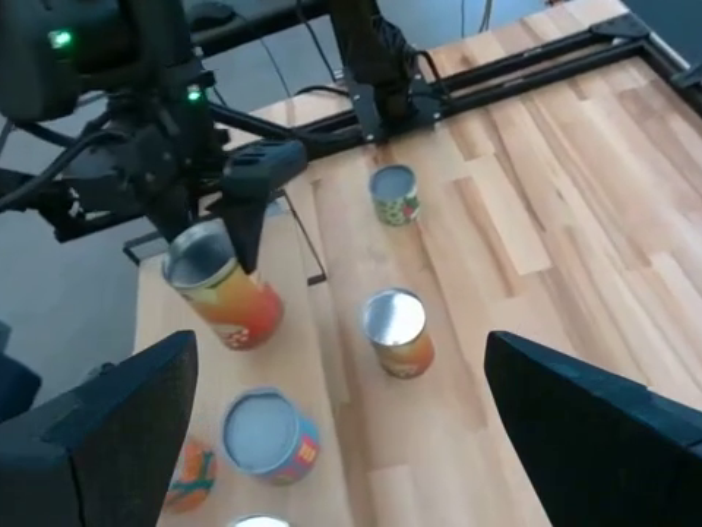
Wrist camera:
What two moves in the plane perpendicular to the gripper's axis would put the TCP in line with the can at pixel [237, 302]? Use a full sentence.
Aligning the claw with the can at pixel [237, 302] in gripper coordinates takes 6cm to the left and 10cm down.
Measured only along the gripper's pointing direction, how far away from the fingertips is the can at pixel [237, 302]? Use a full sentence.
Only counting the approach direction, the can at pixel [237, 302] is forward of the fingertip plane by 25cm.
